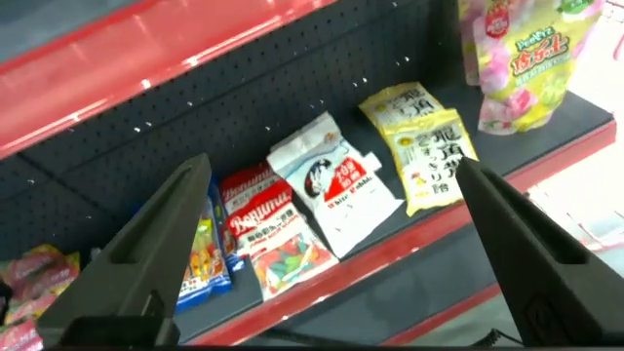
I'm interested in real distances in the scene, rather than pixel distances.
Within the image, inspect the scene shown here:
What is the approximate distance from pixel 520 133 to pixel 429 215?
0.744 feet

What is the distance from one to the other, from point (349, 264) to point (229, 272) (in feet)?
0.641

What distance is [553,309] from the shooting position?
0.076 m

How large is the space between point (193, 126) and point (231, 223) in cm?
18.6

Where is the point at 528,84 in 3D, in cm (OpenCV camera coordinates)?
(33.4, -15.2, 48.5)

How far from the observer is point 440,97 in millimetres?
630

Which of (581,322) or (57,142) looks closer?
(581,322)

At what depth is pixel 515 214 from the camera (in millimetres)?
93

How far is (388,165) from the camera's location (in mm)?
562

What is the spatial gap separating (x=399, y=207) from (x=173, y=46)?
0.413m

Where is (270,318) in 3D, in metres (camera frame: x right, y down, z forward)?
(-0.063, 0.209, 0.493)

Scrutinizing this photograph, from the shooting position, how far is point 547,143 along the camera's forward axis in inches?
20.46

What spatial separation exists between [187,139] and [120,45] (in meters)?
0.422

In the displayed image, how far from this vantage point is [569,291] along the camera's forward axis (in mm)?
70

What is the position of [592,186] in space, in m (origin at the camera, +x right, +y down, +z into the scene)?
(0.777, 0.009, 0.876)

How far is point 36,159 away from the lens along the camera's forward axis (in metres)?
0.500

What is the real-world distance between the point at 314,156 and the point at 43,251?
0.561 meters

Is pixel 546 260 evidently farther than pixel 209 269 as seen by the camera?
No

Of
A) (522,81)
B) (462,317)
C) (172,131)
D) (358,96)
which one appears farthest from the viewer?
(462,317)

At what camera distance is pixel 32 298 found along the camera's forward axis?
1.888ft

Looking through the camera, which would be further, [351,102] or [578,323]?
[351,102]

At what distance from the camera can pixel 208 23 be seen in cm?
17.5

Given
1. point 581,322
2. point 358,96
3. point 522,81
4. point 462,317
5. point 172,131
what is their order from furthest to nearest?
point 462,317 > point 358,96 > point 172,131 > point 522,81 > point 581,322
